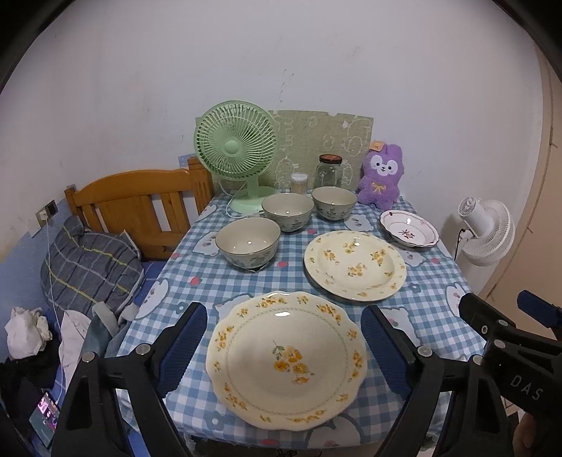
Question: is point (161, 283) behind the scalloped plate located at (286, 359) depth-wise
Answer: Yes

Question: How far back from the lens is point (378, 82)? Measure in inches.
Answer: It's 19.8 inches away.

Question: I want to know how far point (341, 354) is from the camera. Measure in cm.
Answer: Point (341, 354) sits about 27.3 centimetres away.

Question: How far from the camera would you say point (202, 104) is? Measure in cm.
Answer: About 57.7 centimetres from the camera.

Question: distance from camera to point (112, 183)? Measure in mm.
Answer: I'd estimate 721 millimetres.

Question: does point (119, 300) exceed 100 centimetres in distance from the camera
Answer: No

